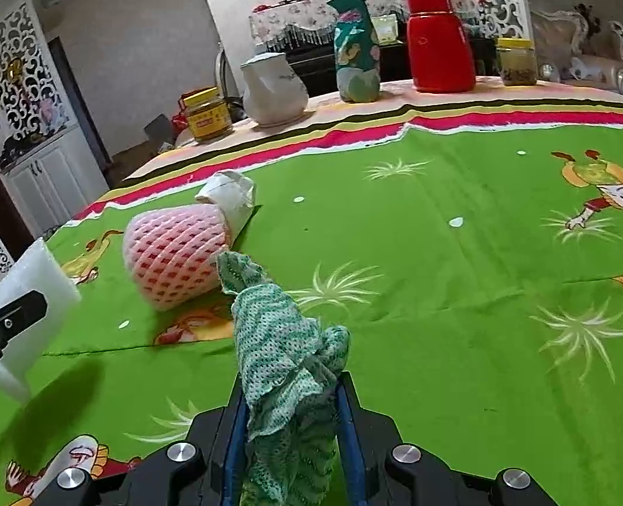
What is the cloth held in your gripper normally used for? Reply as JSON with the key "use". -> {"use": "wiping and cleaning surfaces"}
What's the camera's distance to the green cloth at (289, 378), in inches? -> 3.8
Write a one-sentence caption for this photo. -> A robot gripper holds a crumpled patterned cloth above a table with a bright green cover.
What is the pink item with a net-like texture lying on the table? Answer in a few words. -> A foam fruit net
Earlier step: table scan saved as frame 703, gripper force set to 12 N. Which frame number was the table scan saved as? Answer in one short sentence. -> The table scan was saved as frame 703.
